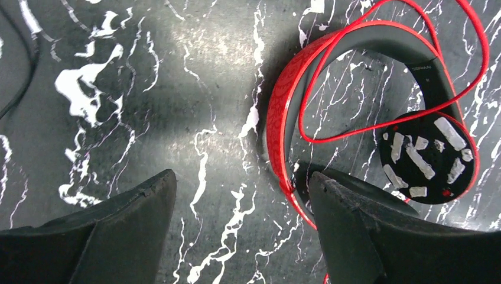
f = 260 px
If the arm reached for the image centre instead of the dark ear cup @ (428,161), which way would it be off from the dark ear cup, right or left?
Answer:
left
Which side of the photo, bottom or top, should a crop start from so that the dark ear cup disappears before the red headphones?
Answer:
bottom
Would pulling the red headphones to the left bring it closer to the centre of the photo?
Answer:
yes
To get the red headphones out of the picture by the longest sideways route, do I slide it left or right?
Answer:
left
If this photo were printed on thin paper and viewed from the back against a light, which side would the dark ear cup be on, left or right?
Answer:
left
